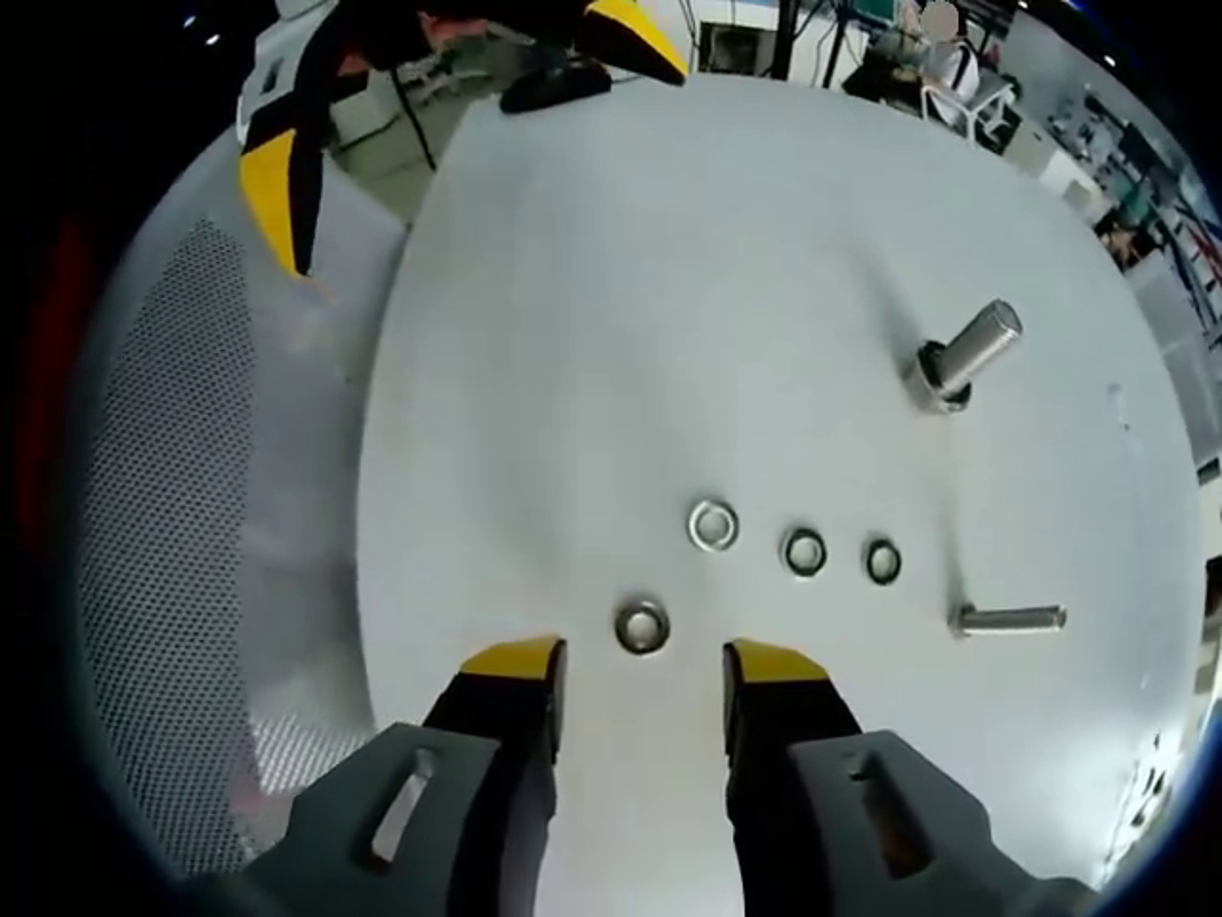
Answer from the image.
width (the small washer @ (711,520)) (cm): 1.9
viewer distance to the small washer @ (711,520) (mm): 148
